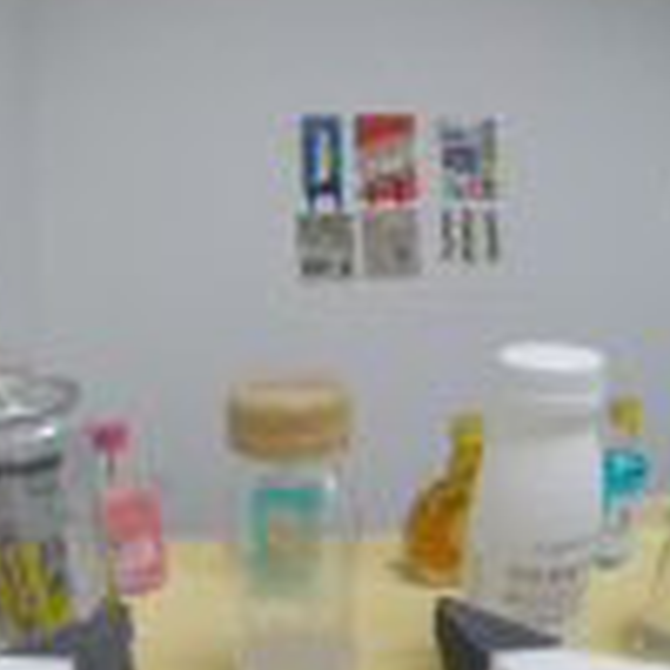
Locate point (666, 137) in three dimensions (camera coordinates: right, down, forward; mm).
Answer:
(1371, -788, 2002)

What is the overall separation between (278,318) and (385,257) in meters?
0.423

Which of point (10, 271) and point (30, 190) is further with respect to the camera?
point (30, 190)

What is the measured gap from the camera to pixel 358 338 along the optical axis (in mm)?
2040

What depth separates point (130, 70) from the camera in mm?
1830

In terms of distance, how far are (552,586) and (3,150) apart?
194.0 cm

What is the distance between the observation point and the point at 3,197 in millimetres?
1619

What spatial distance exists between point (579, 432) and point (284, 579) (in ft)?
0.353

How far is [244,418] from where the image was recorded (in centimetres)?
16.8

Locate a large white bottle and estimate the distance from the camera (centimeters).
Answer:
(539, 485), 18.4 centimeters

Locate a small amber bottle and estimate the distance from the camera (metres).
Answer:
(445, 512), 0.299 metres

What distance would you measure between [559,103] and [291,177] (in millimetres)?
1045

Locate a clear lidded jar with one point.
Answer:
[10,505]

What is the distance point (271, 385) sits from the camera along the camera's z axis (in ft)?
0.581

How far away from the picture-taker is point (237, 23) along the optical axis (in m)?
1.833

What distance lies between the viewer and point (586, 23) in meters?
1.911

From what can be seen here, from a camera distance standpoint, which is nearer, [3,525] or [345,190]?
[3,525]

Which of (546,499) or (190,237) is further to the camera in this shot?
(190,237)

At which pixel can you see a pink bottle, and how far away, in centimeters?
(130,519), 28.7 centimeters

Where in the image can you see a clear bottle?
(291, 572)

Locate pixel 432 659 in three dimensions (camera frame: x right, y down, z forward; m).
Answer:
(0.049, 0.151, 0.242)

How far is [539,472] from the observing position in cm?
18.4
